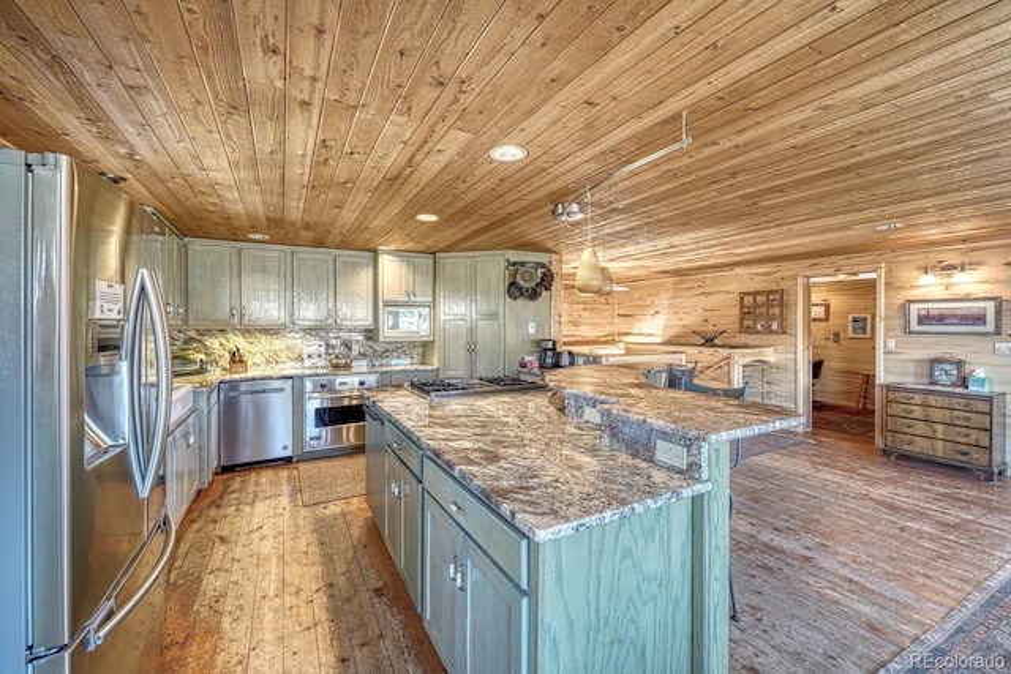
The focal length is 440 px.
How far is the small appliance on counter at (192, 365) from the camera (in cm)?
421.5
